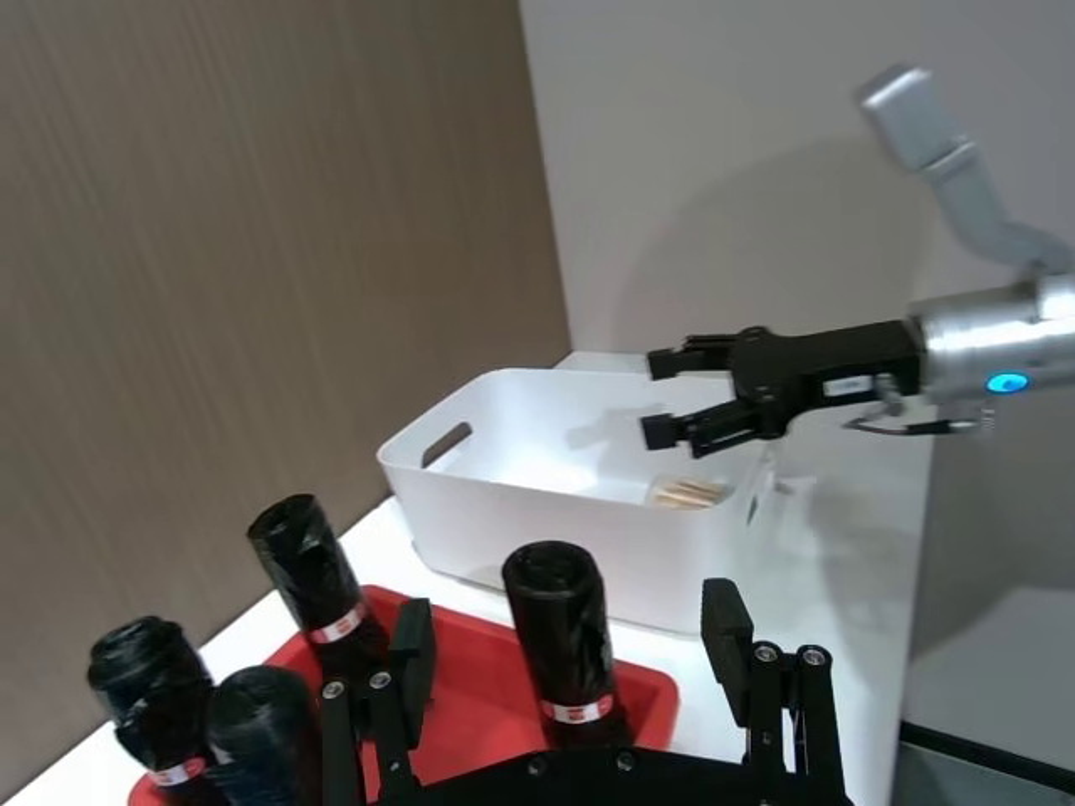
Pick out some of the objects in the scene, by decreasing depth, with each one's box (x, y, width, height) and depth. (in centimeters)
1. white plastic bin: [378, 369, 396, 264], 69.4 cm
2. red tray: [129, 586, 550, 220], 43.2 cm
3. black cylindrical bottle: [247, 494, 141, 188], 36.6 cm
4. black cylindrical bottle: [87, 616, 140, 190], 29.7 cm
5. black cylindrical bottle: [502, 541, 131, 206], 28.6 cm
6. black cylindrical bottle: [207, 667, 115, 139], 24.3 cm

